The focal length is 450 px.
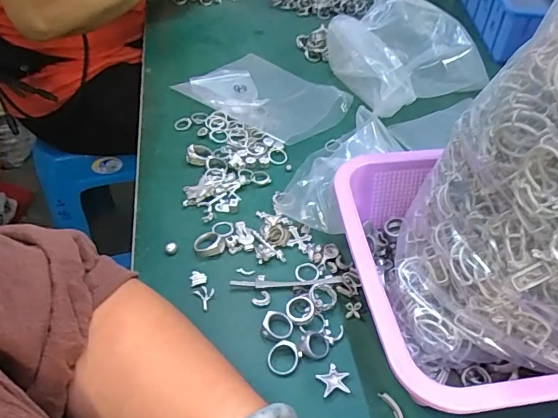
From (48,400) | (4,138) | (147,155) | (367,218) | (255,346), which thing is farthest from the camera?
(4,138)

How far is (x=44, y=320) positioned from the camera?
9.92 inches

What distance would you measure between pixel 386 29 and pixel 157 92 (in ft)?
1.026

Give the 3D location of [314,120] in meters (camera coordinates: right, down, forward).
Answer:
(0.042, -0.103, 0.536)

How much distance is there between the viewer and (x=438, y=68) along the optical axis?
1.821ft

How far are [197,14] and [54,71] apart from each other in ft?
0.826

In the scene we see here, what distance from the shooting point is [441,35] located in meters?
0.599

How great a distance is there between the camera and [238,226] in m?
0.437

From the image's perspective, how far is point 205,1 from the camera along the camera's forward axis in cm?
80.0

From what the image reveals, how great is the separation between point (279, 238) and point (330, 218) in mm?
51

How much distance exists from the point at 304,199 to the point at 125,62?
0.536 meters

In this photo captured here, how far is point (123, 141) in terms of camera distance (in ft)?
2.856

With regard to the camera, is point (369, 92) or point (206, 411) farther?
point (369, 92)

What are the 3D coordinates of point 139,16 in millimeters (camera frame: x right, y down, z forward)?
(-231, -320, 780)

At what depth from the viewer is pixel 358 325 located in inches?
14.50

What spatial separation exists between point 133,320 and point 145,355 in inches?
0.96

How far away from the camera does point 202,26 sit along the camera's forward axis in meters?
0.730

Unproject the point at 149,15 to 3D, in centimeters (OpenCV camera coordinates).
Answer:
(-21.3, -31.9, 77.5)

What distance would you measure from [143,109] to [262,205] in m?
0.222

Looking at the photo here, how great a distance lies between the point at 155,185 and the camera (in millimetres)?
480

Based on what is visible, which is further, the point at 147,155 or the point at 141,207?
the point at 147,155

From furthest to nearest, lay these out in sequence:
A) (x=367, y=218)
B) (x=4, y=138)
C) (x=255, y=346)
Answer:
(x=4, y=138)
(x=367, y=218)
(x=255, y=346)

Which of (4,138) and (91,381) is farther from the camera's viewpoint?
(4,138)
